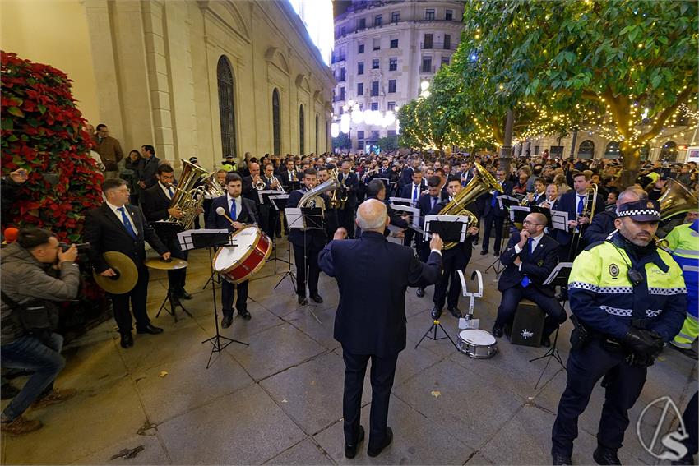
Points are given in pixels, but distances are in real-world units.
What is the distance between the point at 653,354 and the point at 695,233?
8.81 ft

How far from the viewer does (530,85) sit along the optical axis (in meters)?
5.54

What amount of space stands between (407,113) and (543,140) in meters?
25.2

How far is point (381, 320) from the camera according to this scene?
2758mm

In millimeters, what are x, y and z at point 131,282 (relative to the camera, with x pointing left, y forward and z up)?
(2790, 4289, -633)

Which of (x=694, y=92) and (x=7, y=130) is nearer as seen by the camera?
(x=7, y=130)

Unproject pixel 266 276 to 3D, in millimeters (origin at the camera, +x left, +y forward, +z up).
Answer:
(1811, 7328, -955)

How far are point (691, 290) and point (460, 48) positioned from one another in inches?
459

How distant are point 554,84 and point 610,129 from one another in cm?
3550

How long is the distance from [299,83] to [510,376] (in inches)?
835

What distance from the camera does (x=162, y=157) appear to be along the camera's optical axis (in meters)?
8.82

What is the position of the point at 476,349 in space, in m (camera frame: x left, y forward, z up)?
(-1.70, 4.47, -1.56)

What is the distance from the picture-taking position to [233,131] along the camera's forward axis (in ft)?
43.8

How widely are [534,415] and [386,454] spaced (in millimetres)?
1674

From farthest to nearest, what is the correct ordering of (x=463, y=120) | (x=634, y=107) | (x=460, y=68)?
(x=463, y=120) > (x=460, y=68) > (x=634, y=107)

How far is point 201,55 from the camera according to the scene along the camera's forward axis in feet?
34.4

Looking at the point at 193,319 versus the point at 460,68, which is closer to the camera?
the point at 193,319

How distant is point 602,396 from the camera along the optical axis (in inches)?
151

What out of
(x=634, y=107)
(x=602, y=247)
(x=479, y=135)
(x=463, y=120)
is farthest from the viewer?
(x=479, y=135)

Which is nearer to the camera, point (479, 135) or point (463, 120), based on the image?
point (463, 120)

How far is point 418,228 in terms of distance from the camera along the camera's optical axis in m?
5.40

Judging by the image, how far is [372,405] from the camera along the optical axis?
294 centimetres

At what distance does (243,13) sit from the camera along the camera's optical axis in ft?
42.3
